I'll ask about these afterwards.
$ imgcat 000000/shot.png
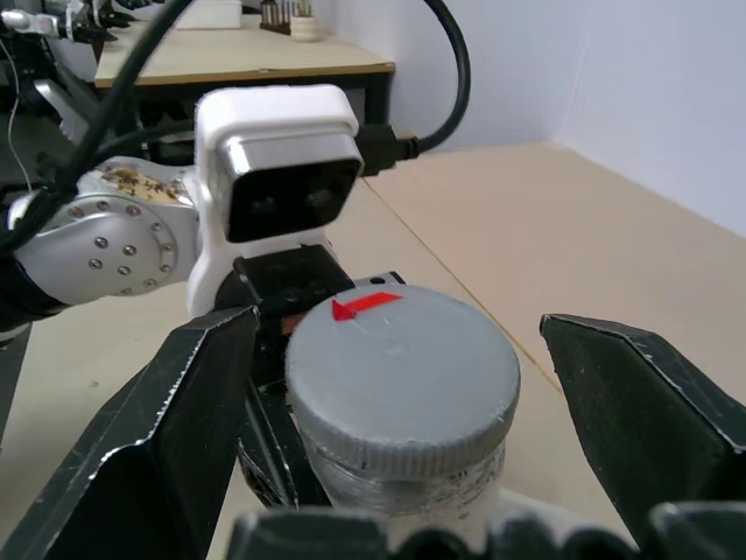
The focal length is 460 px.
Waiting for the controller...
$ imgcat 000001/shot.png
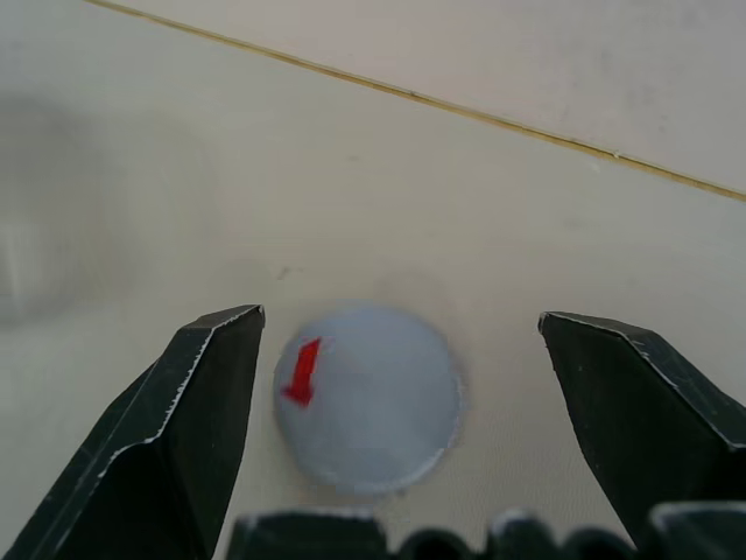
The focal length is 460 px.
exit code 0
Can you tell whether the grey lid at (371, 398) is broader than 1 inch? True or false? true
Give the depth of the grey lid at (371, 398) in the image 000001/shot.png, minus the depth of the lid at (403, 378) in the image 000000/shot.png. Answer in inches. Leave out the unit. 1.5
